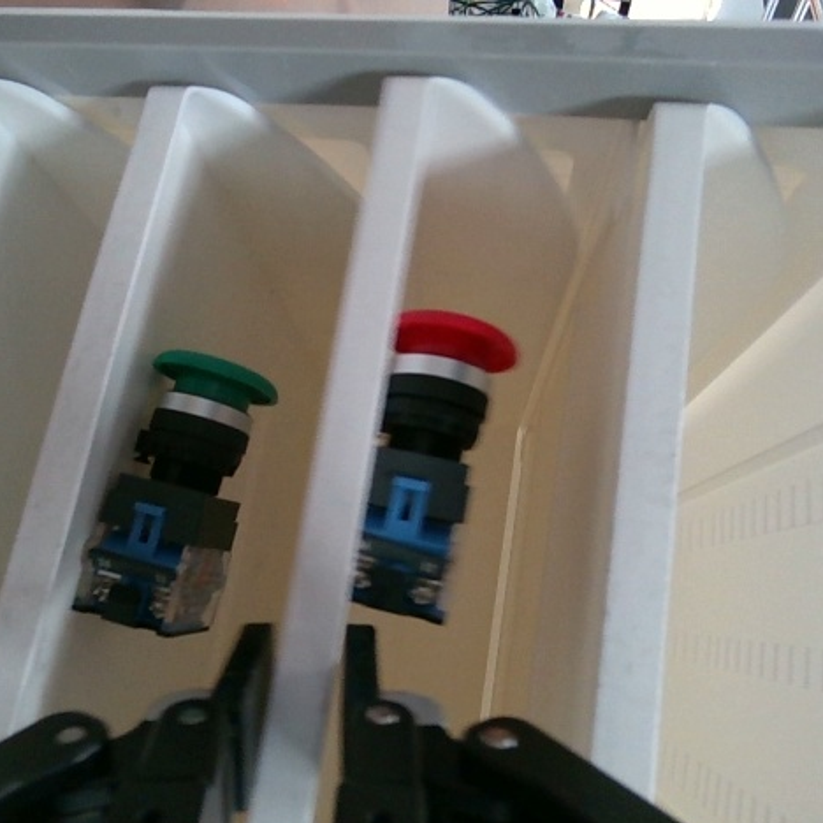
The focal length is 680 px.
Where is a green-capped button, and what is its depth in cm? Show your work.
Position in the image: (206, 377)
Edges: (153, 361), (276, 398)
Apparent size = √((276 − 153)² + (398 − 361)²) = 128 px
Physical size ≈ 3.6 cm
Depth = focal length × physical size / apparent size = 680 × 3.6 / 128 = 19.1 cm
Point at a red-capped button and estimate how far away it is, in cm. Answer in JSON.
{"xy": [463, 338], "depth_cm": 17.0}
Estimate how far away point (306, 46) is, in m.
0.177
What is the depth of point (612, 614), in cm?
13.5
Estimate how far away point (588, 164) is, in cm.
19.1
